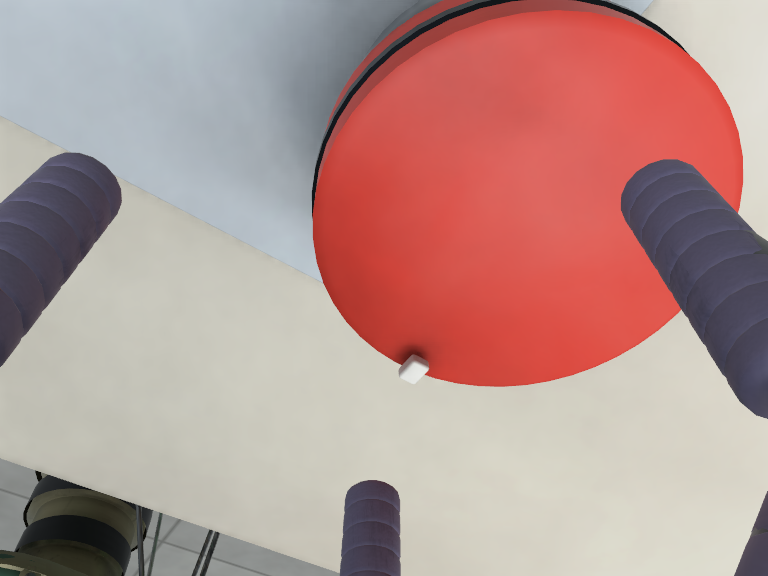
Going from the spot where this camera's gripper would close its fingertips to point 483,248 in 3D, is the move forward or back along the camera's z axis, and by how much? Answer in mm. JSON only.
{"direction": "forward", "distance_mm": 37}

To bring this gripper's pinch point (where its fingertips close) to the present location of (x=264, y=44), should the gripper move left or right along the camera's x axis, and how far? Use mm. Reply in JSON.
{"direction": "left", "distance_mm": 37}

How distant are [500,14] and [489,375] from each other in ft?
0.335

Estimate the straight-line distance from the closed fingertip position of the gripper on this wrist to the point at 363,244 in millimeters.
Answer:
39

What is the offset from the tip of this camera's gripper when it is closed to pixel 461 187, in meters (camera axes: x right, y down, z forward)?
(0.021, -0.030, 0.026)

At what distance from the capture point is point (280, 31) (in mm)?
207

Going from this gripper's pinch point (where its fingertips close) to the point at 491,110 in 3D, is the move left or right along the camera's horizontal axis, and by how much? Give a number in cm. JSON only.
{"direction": "right", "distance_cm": 2.7}

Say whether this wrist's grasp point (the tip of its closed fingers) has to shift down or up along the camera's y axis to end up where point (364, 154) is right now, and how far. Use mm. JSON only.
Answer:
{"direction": "up", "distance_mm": 37}

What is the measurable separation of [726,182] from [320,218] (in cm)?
10.1

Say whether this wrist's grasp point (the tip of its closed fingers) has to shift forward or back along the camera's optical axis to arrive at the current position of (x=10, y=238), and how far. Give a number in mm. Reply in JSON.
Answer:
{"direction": "back", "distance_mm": 44}

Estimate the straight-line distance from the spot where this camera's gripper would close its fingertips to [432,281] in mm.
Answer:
46

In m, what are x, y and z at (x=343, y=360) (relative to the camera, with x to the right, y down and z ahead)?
(-0.019, 0.033, 0.295)

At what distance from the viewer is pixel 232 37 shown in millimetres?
208

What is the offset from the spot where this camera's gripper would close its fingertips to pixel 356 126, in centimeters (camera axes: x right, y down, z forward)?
(-0.4, -4.3, 1.7)

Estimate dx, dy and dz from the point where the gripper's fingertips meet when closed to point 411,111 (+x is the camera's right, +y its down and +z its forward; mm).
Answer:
(9, -45, 15)

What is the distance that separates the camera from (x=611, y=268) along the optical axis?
0.563 ft

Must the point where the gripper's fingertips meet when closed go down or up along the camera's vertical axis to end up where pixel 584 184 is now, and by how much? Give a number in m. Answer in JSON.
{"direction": "up", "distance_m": 0.031}

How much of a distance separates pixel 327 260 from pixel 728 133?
0.333ft

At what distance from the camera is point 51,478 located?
775mm

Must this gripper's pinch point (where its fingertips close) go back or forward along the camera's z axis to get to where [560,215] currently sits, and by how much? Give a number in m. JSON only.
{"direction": "forward", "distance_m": 0.032}
